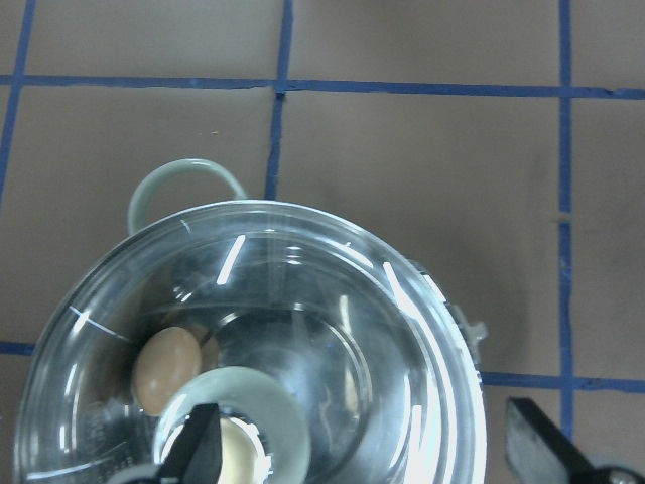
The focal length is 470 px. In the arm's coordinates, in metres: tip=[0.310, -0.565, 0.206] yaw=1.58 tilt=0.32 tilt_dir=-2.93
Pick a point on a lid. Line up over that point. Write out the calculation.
Lid: pixel (287, 292)
Spot straight below the gripper: (360, 373)
Error right in the image: about -0.048 m
Error up in the image: about 0.056 m
Image right, in the arm's axes = (cos(yaw), sin(yaw)) = (cos(1.58), sin(1.58)) = (-0.009, 1.000)
Image up, in the arm's axes = (-sin(yaw), cos(yaw)) = (-1.000, -0.009)
Move = error right * image right + error up * image up = -0.048 * (-0.009, 1.000) + 0.056 * (-1.000, -0.009) = (-0.056, -0.049) m
New position = tip + move = (0.310, -0.565) + (-0.056, -0.049) = (0.254, -0.614) m
Distance to move = sqrt((-0.056)^2 + (-0.049)^2) = 0.074 m
Lined up already (within 0.02 m)? 0.074 >= 0.02, so no
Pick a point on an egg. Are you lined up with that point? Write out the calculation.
Egg: pixel (168, 362)
Spot straight below the gripper: (360, 373)
Error right in the image: about -0.123 m
Error up in the image: about 0.011 m
Image right, in the arm's axes = (cos(yaw), sin(yaw)) = (cos(1.58), sin(1.58)) = (-0.009, 1.000)
Image up, in the arm's axes = (-sin(yaw), cos(yaw)) = (-1.000, -0.009)
Move = error right * image right + error up * image up = -0.123 * (-0.009, 1.000) + 0.011 * (-1.000, -0.009) = (-0.010, -0.123) m
New position = tip + move = (0.310, -0.565) + (-0.010, -0.123) = (0.300, -0.688) m
Distance to move = sqrt((-0.010)^2 + (-0.123)^2) = 0.123 m
Lined up (within 0.02 m)? 0.123 >= 0.02, so no
